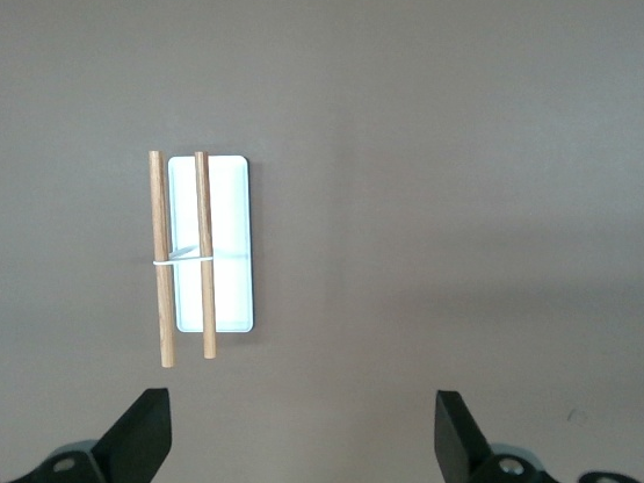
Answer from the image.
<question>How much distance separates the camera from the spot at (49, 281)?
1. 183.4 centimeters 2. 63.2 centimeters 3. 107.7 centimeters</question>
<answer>2</answer>
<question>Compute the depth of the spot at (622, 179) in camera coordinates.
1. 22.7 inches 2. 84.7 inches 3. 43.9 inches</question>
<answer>1</answer>
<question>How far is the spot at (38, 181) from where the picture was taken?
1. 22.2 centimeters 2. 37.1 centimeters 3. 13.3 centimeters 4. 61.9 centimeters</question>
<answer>4</answer>
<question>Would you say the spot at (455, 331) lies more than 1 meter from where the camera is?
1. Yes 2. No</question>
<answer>2</answer>
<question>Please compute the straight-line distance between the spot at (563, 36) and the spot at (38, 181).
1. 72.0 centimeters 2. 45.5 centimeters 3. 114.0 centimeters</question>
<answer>1</answer>
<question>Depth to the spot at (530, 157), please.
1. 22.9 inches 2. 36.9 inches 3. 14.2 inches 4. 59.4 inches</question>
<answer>1</answer>
